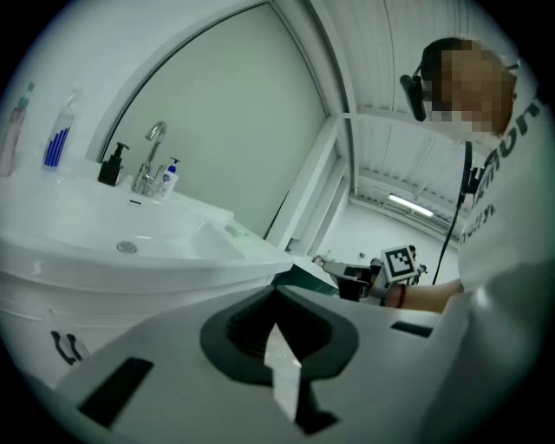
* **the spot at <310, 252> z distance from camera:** 9.3 feet.
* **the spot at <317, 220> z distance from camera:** 7.2 feet.
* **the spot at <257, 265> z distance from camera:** 1.0 feet.
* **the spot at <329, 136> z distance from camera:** 4.6 feet.
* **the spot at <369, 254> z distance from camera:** 10.4 feet.
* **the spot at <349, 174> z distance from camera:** 8.7 feet.
